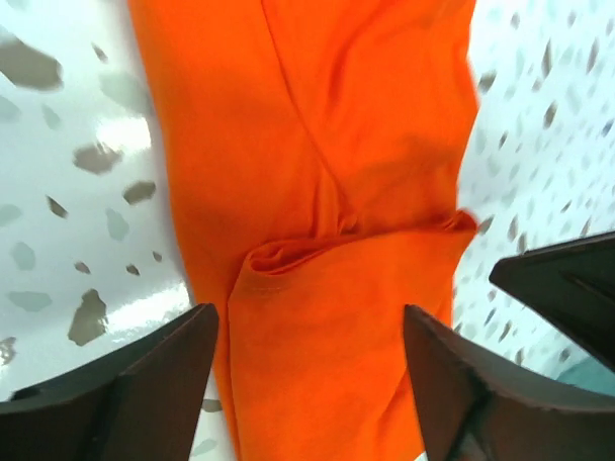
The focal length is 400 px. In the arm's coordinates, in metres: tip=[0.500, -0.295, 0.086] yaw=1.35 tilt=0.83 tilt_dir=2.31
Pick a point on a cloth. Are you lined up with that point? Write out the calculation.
Cloth: pixel (318, 118)
Where the gripper would land, going straight down: (257, 279)
Offset right in the image ≈ 0.034 m
Offset up in the image ≈ 0.076 m
Image right, in the arm's axes = (cos(yaw), sin(yaw)) = (cos(1.35), sin(1.35)) = (0.219, 0.976)
Image up, in the arm's axes = (-sin(yaw), cos(yaw)) = (-0.976, 0.219)
Move = offset right * image right + offset up * image up = 0.034 * (0.219, 0.976) + 0.076 * (-0.976, 0.219) = (-0.067, 0.050) m
Target = tip + move = (0.500, -0.295) + (-0.067, 0.050) = (0.433, -0.245) m
Distance to move = sqrt((-0.067)^2 + 0.050^2) = 0.084 m
Lined up (within 0.02 m)? 0.084 >= 0.02, so no
